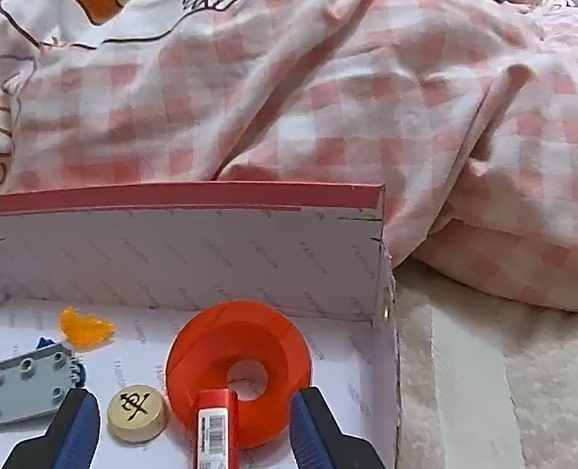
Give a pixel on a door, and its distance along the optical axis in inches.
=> This photo doesn't show any door.
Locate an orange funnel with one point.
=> (237,372)
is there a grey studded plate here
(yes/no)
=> yes
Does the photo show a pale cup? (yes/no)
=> no
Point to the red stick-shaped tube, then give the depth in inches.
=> (216,468), 6.6 inches
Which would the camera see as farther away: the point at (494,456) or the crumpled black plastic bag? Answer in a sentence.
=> I don't see any crumpled black plastic bag in this image.
